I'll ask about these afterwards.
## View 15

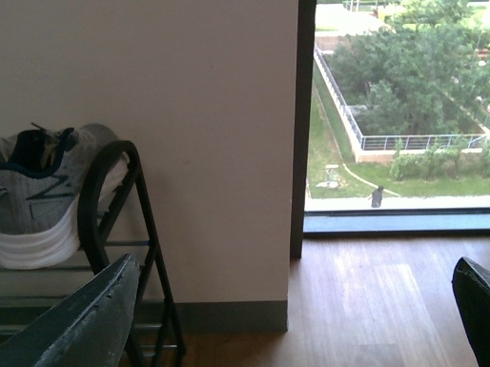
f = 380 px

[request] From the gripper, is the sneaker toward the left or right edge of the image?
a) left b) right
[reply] a
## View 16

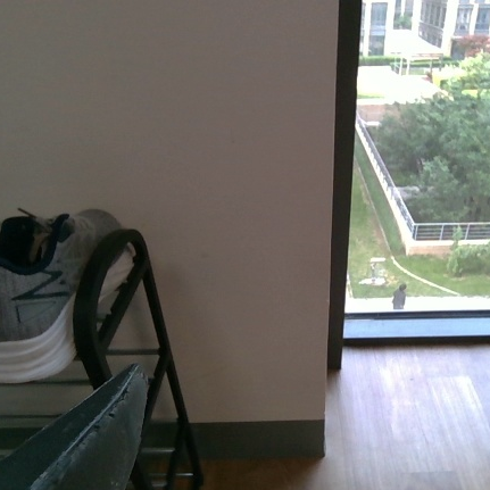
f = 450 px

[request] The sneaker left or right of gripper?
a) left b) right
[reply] a
